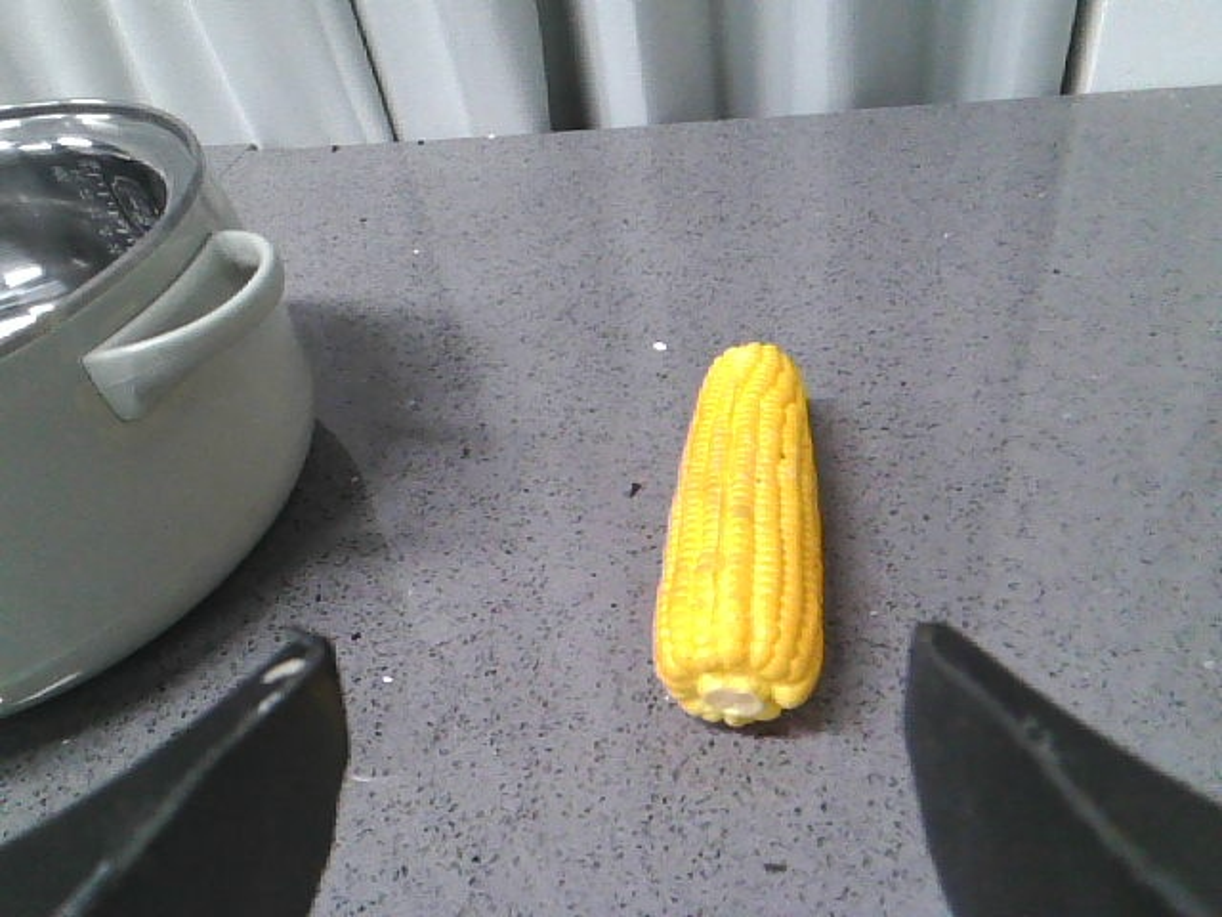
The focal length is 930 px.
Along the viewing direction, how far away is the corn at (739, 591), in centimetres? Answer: 27.5 centimetres
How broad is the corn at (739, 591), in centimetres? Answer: 4.9 centimetres
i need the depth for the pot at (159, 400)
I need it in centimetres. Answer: 29.4 centimetres
